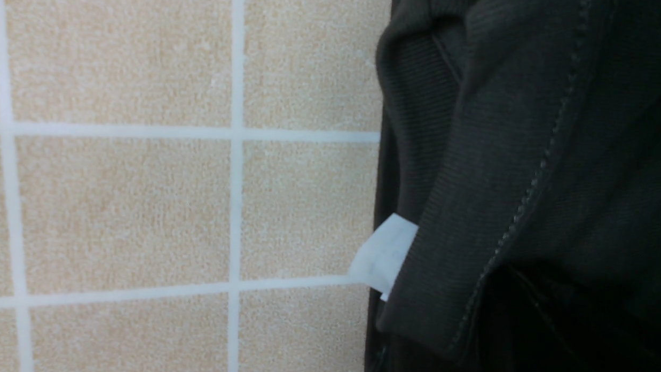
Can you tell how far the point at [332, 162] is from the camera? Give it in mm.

around 122 mm

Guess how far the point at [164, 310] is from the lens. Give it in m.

around 0.119 m

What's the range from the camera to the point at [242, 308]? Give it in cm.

around 12.5 cm

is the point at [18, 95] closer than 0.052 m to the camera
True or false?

false

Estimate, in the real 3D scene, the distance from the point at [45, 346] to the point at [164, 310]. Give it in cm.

around 2.7 cm

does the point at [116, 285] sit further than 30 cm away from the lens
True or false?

false

